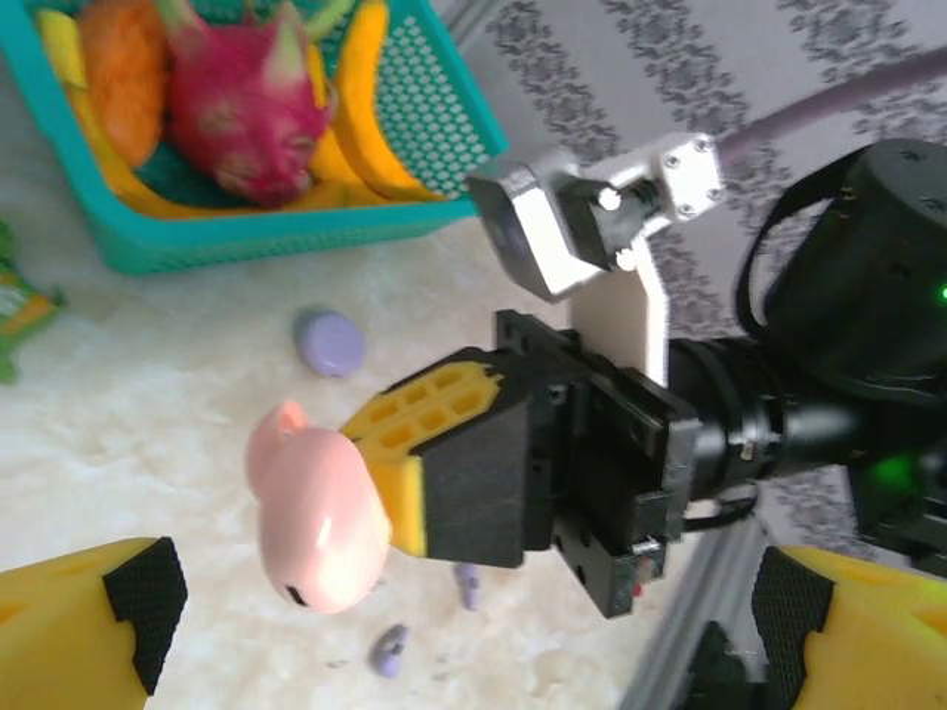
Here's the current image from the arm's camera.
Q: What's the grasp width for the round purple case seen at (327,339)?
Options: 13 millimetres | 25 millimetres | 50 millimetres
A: 50 millimetres
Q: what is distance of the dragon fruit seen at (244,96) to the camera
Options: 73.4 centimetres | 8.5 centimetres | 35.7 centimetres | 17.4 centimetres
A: 35.7 centimetres
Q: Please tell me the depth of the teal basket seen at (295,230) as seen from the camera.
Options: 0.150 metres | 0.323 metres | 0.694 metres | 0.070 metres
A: 0.323 metres
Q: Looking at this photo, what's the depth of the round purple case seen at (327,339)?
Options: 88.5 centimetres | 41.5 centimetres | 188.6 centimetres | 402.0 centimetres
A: 41.5 centimetres
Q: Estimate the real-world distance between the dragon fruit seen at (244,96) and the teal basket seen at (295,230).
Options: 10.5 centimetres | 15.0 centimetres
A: 10.5 centimetres
